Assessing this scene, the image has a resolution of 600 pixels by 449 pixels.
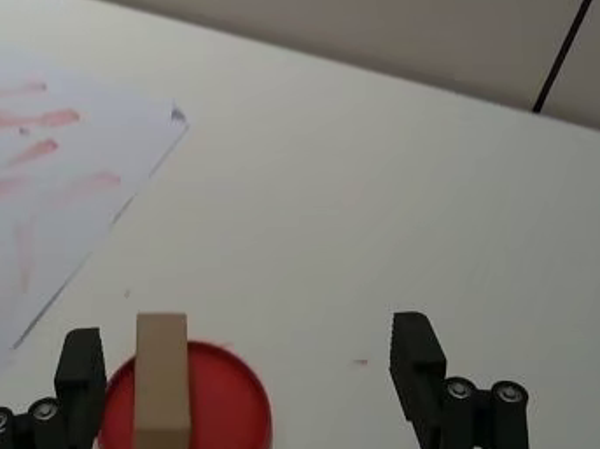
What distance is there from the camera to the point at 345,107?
43.0 cm

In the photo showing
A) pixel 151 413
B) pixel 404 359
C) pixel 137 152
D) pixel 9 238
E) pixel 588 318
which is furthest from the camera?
pixel 137 152

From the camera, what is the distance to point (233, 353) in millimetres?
281

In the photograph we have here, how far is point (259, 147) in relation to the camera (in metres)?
0.393

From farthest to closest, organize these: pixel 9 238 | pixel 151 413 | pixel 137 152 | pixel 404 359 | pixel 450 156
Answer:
pixel 450 156, pixel 137 152, pixel 9 238, pixel 151 413, pixel 404 359

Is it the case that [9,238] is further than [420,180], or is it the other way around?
[420,180]

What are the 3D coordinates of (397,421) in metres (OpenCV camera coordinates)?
(0.038, 0.078, 0.288)

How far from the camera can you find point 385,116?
1.411 feet

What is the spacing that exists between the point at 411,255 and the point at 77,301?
0.538 ft

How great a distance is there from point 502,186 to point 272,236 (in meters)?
0.141

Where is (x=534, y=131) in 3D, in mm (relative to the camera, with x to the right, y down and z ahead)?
(144, -58, 439)

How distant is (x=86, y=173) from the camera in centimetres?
35.5

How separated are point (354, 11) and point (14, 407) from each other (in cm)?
30.9

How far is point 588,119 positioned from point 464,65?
0.085 m

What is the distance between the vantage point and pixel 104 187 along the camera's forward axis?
1.149ft

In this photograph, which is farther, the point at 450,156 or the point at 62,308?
the point at 450,156

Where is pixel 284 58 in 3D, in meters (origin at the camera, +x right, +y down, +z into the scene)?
(-0.011, -0.111, 0.455)

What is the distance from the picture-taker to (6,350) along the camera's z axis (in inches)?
10.91

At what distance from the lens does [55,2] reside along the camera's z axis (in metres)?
0.462

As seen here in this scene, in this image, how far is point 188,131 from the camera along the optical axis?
1.287 ft

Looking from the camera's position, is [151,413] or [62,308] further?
[62,308]

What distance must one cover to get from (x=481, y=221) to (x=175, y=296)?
0.170 meters

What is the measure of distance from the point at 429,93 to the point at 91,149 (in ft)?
0.719
